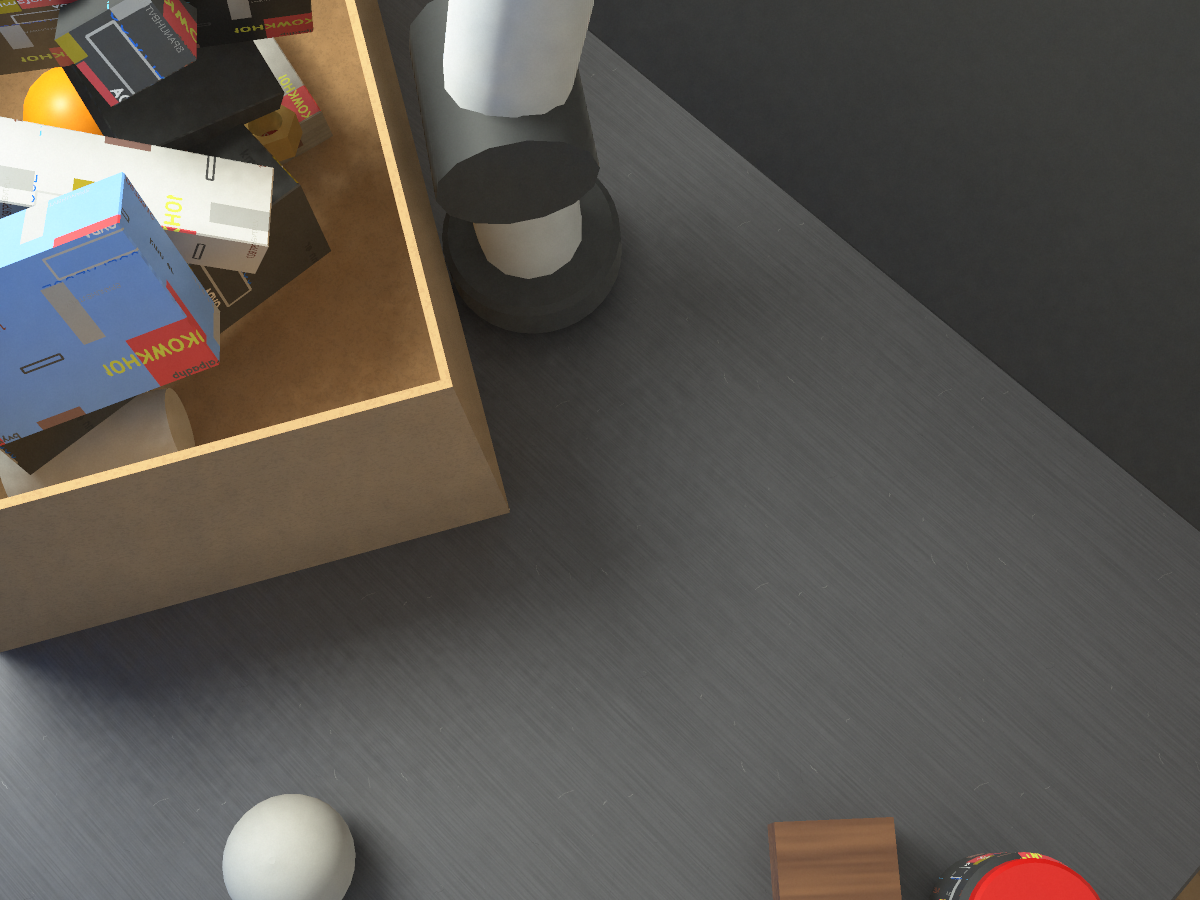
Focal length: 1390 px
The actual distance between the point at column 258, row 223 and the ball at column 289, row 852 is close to 31 cm.
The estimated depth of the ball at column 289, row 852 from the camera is 68 cm.
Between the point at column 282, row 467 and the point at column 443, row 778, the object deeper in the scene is the point at column 443, row 778.
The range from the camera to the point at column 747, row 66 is 137 cm.
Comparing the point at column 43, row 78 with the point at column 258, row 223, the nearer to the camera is the point at column 258, row 223.
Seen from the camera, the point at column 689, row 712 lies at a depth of 76 cm.
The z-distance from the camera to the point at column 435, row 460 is 67 cm.
